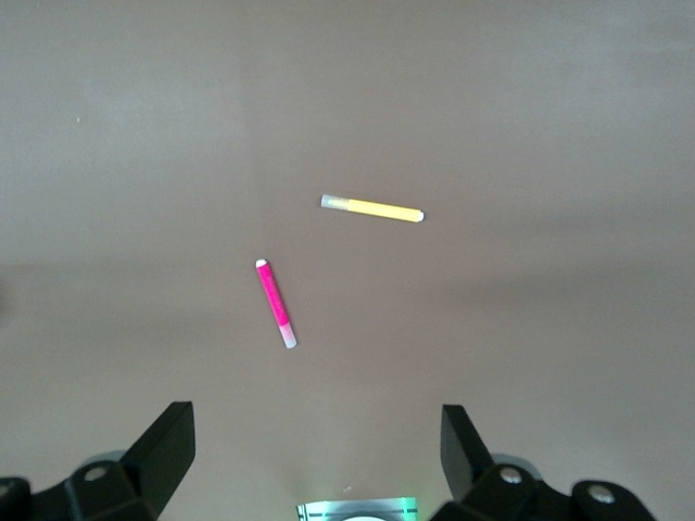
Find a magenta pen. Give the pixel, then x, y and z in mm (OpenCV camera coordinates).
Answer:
[275, 303], at (-104, 57, 582)

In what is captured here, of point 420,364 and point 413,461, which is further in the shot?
point 413,461

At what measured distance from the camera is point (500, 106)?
50.5 cm

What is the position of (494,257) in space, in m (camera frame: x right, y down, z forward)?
(0.191, -0.006, 0.556)

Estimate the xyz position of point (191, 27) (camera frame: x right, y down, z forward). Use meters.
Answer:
(-0.189, -0.279, 0.496)

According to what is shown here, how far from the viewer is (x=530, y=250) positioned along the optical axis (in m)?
0.551

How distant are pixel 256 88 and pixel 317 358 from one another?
371 millimetres

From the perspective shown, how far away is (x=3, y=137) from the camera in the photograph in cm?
54.0

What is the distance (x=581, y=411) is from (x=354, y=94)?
0.552 meters

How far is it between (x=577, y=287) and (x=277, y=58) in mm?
485

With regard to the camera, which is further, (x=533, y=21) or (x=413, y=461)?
(x=413, y=461)

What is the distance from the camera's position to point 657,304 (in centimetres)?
56.5

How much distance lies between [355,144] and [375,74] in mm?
85

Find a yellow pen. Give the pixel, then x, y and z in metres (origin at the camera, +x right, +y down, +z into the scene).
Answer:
(373, 208), at (0.029, -0.068, 0.540)

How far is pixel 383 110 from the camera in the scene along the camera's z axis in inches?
20.15

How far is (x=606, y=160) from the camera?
1.696 feet

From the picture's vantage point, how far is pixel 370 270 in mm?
567

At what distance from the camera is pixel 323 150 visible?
1.730 ft

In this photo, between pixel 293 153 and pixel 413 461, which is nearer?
pixel 293 153
